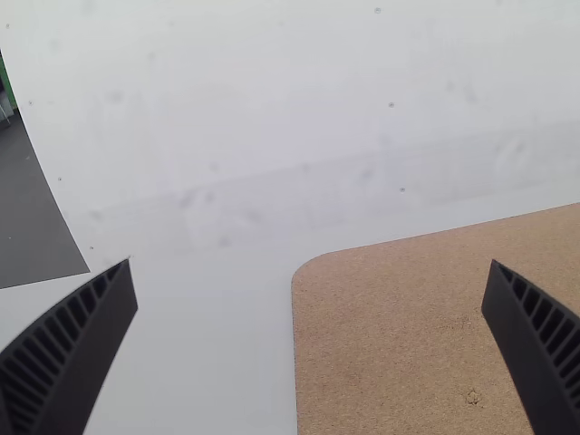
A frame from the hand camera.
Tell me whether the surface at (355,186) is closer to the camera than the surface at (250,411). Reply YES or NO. NO
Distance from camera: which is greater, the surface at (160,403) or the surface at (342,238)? the surface at (342,238)
